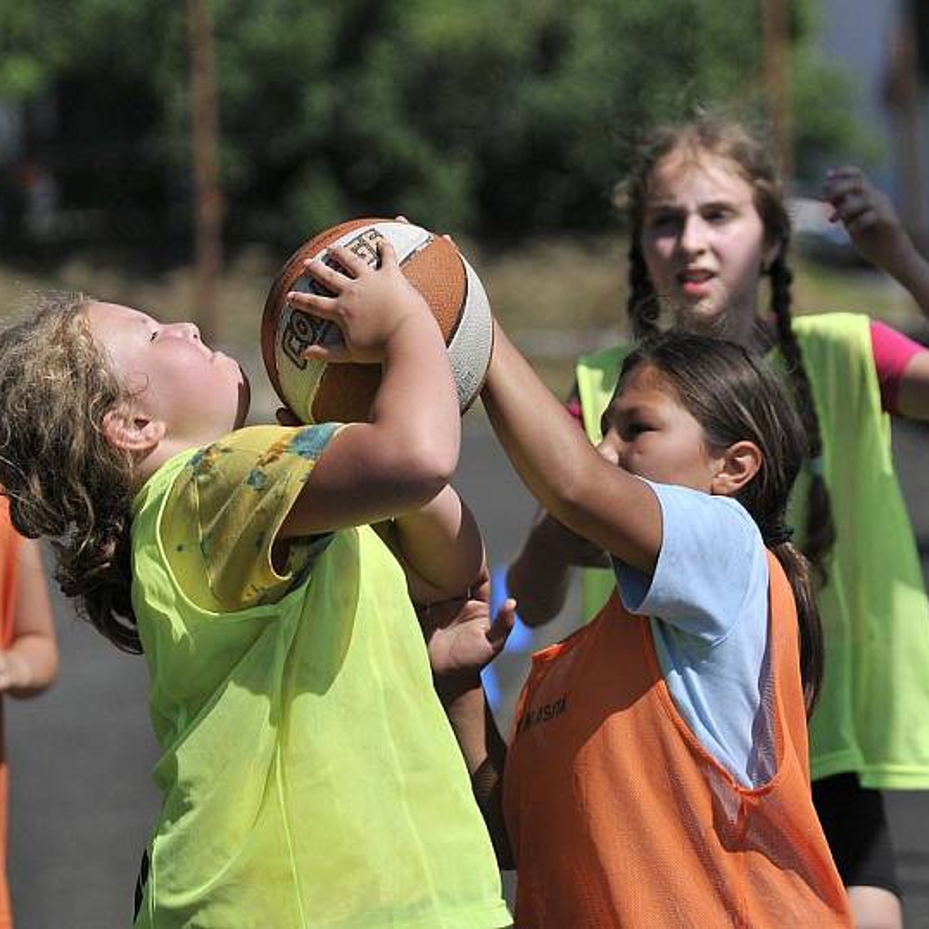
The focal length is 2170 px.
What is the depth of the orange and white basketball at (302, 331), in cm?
279.5
